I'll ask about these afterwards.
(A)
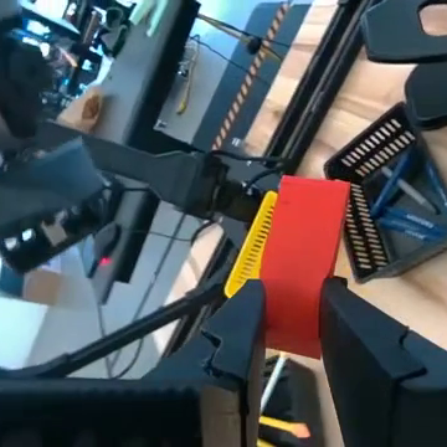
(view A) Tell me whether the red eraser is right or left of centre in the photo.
right

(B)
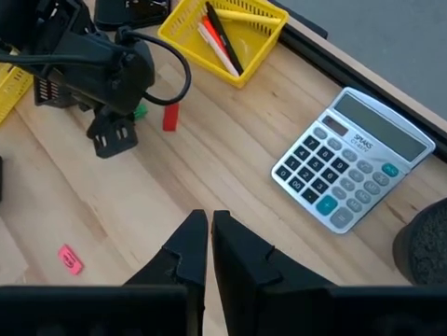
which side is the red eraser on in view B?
left

